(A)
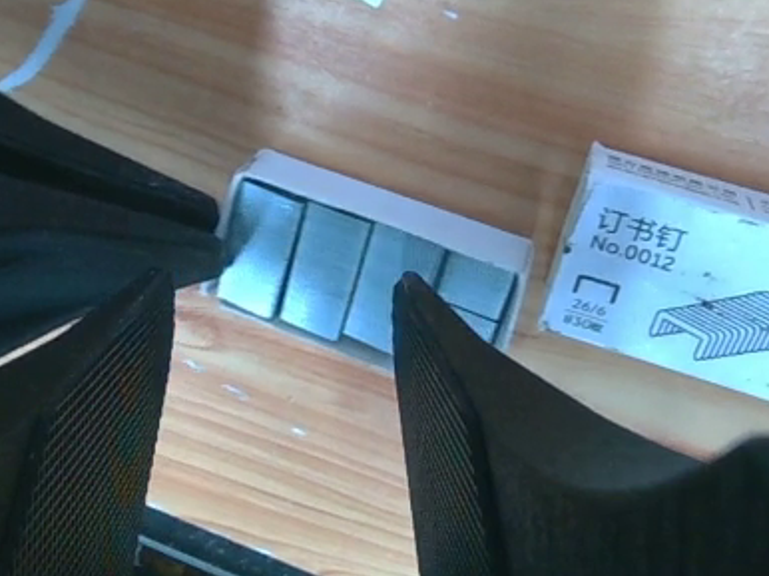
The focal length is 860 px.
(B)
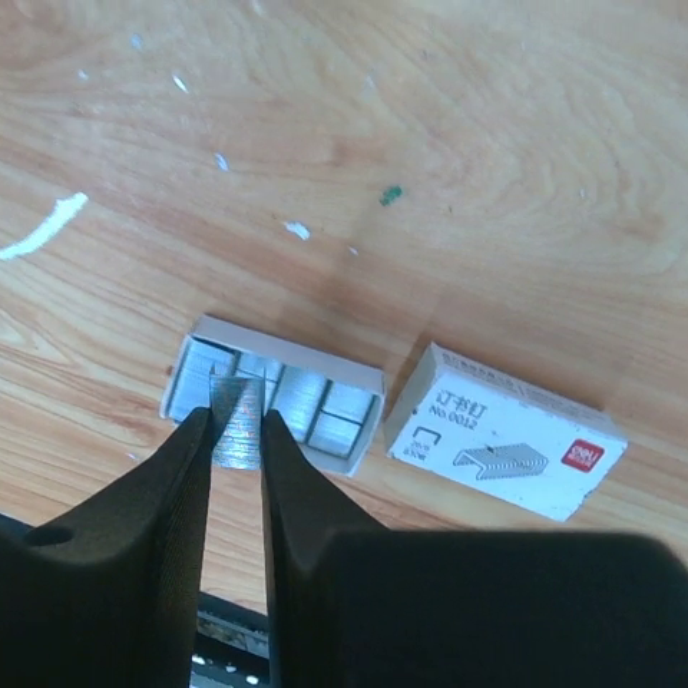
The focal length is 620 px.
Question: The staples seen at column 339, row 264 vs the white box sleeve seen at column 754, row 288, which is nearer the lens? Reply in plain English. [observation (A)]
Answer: Comparing the staples seen at column 339, row 264 with the white box sleeve seen at column 754, row 288, the nearer to the camera is the white box sleeve.

